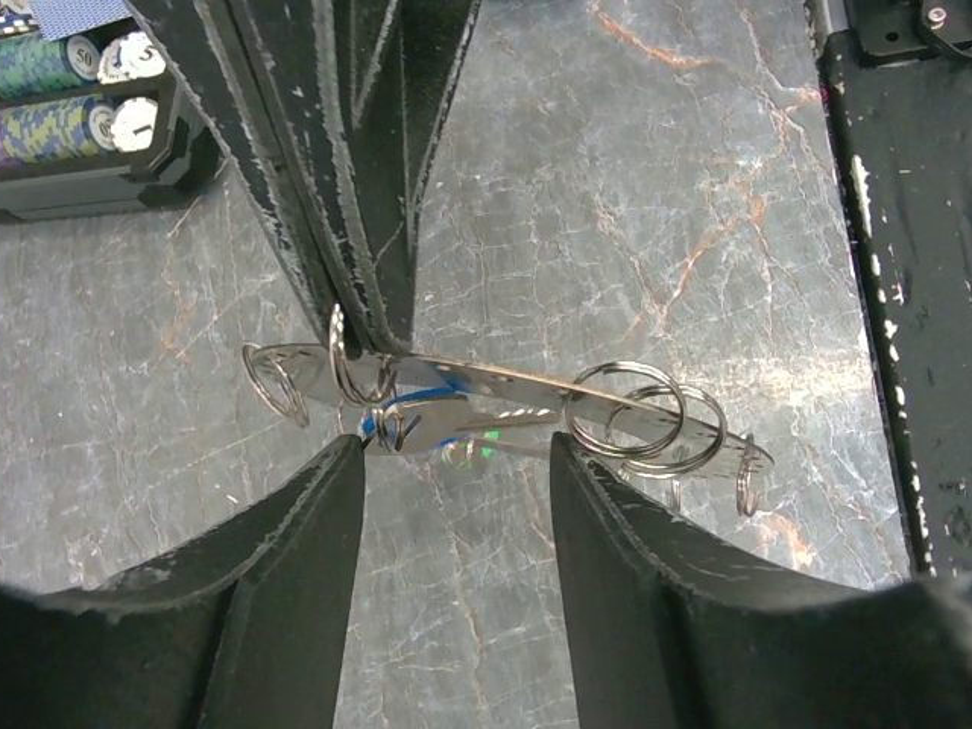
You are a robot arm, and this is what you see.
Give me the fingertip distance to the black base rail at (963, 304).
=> 29.5 centimeters
